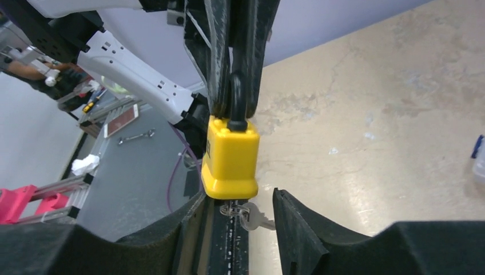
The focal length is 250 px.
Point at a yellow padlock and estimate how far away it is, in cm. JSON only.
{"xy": [229, 160], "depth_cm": 12.2}
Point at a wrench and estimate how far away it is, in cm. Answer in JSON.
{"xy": [150, 133], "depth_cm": 78.2}
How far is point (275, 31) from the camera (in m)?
0.671
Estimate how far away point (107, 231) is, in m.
0.617
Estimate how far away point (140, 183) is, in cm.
66.5
